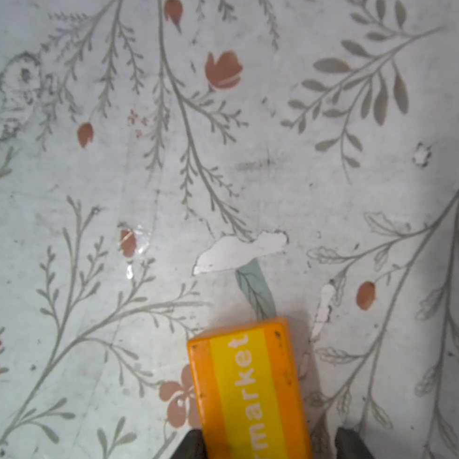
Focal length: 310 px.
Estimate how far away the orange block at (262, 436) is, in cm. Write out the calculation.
Physical size ≈ 2.8 cm
Endpoints: (206, 447), (307, 429)
Size in the image = √((307 − 206)² + (447 − 429)²) = 103 px
Depth = focal length × physical size ÷ size in the image = 310 × 2.8 ÷ 103 = 8.4 cm
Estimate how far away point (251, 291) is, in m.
0.100
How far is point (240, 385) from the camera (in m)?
0.086
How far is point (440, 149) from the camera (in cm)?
9.6
